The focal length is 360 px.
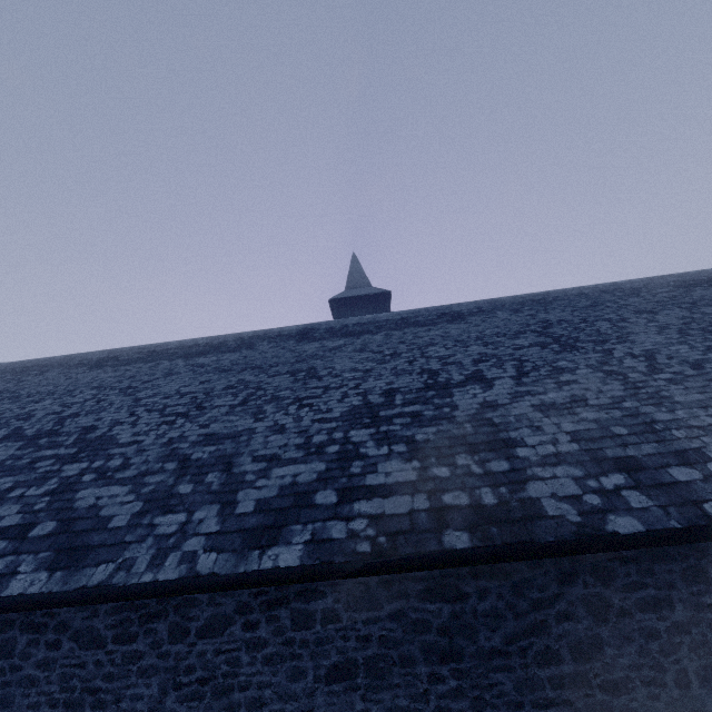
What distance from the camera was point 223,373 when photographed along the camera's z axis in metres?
10.4

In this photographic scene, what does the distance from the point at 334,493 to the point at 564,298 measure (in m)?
10.5

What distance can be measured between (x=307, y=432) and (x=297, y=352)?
14.8 ft

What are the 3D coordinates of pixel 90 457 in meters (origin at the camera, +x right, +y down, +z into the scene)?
(-5.35, 2.05, 7.17)

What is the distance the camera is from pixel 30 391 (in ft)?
35.4

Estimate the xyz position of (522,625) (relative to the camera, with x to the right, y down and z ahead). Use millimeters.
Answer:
(1962, 3182, 4199)

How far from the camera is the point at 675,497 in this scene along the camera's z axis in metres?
4.60

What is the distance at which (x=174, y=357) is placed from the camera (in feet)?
39.6

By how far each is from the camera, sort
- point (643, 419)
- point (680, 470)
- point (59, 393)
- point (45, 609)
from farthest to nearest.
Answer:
point (59, 393), point (643, 419), point (680, 470), point (45, 609)

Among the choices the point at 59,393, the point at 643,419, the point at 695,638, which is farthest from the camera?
the point at 59,393

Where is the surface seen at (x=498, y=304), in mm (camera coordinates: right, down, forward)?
(4860, -1759, 12102)

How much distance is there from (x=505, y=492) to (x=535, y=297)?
9.03 metres

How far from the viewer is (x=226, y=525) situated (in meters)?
5.16

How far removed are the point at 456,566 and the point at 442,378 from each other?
14.5 feet

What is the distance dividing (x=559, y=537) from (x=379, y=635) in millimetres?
2461

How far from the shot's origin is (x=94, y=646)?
4480mm

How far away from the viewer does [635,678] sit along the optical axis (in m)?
3.97

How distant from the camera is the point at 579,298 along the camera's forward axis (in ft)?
38.2

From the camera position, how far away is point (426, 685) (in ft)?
13.5

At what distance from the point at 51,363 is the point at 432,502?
1437 centimetres

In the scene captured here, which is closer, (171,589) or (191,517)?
(171,589)

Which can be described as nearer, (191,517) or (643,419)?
(191,517)

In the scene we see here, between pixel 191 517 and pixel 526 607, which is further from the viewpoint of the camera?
pixel 191 517
